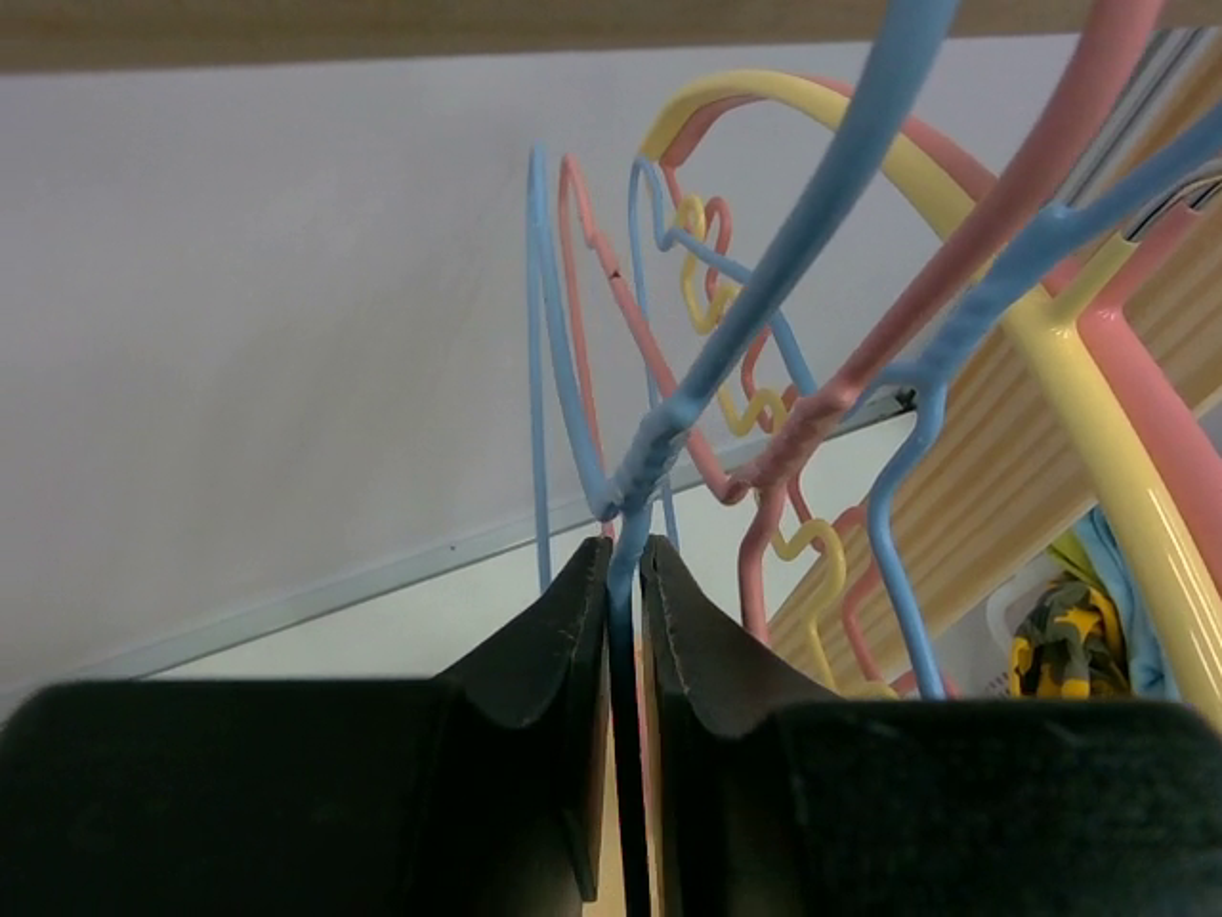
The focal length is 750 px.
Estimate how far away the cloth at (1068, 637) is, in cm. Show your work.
Real size ≈ 7.2 cm
Edges: (1014, 637), (1123, 637)
Apparent size = 1123 - 1014 = 109 px
Depth = focal length * real size / apparent size = 750 * 7.2 / 109 = 49.5 cm
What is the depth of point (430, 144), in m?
0.36
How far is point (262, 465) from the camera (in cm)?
47.2
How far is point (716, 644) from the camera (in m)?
0.09
